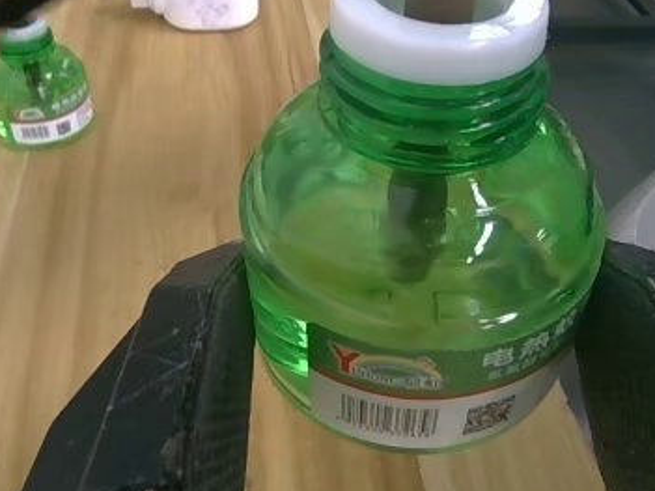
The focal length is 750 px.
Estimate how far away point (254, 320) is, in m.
0.092
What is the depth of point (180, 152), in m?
0.318
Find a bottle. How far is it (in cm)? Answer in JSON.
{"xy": [422, 213], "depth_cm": 7.5}
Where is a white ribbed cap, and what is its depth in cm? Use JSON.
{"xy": [489, 49], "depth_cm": 6.7}
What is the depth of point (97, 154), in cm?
31.3
